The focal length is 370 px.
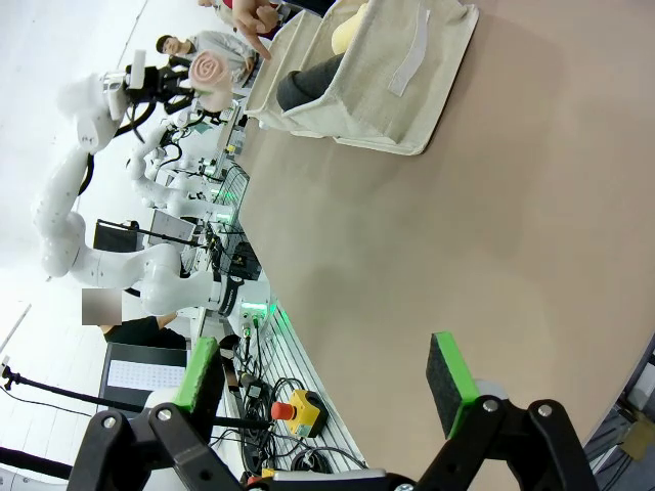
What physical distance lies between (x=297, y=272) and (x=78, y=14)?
234.37 inches

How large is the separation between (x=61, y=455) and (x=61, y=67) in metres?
5.005

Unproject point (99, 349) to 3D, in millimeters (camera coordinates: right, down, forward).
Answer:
(-2623, 1114, 3619)

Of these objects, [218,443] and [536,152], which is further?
[218,443]

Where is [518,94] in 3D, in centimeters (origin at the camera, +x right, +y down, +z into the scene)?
(18.3, -15.2, 30.4)

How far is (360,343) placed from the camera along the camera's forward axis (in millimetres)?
437

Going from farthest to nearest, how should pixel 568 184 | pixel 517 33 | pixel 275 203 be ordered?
pixel 275 203
pixel 517 33
pixel 568 184

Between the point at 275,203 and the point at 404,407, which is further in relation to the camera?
the point at 275,203

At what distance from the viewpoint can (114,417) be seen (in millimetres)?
85

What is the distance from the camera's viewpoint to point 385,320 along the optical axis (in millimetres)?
407

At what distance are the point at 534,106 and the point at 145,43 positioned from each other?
5.912 metres

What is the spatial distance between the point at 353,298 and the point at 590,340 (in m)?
0.308

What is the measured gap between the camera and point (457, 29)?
383 mm

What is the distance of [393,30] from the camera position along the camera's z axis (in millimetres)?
351

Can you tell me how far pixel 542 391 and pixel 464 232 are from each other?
0.165m

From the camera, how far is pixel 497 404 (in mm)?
90

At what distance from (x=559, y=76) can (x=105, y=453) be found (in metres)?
0.386

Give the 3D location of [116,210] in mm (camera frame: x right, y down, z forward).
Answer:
(-3208, -638, 4986)

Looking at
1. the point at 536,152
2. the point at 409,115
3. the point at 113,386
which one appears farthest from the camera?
the point at 113,386

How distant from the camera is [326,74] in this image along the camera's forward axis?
1.595ft

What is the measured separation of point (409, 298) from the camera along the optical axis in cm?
38.1

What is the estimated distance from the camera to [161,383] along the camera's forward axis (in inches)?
50.22

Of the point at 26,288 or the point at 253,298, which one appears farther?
the point at 26,288
